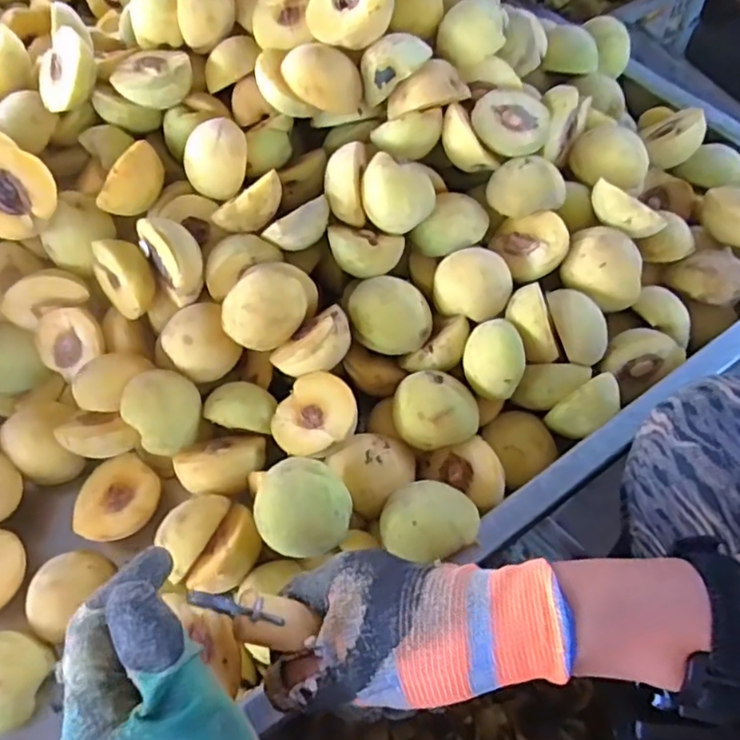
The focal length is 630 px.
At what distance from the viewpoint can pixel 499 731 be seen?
62.7 cm

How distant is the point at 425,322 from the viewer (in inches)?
18.43

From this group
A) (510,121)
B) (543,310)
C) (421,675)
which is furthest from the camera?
(510,121)

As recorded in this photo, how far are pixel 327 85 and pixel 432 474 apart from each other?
29.4 cm

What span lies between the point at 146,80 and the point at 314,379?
0.27 m

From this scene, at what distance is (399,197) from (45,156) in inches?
12.23

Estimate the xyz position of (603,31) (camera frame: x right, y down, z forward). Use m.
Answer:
(0.233, -0.338, 0.629)

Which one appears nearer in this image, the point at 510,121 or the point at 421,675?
the point at 421,675

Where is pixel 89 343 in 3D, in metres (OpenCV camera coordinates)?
(-0.221, -0.021, 0.496)

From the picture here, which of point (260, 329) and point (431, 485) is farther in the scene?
point (260, 329)

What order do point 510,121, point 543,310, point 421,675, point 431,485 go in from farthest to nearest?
point 510,121 → point 543,310 → point 431,485 → point 421,675

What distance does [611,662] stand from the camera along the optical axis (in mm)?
261

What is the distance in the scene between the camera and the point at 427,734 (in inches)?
24.34

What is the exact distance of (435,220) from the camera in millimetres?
495

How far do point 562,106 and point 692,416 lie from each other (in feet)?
0.94

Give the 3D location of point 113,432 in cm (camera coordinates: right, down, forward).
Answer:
(-18.0, 4.4, 44.0)

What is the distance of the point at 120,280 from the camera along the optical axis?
0.48 metres

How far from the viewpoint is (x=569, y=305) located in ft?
1.49

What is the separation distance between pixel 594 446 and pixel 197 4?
445 mm

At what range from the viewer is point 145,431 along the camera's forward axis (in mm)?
438

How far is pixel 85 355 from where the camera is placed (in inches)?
19.54

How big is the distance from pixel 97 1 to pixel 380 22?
1.453 feet

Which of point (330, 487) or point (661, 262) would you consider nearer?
point (330, 487)
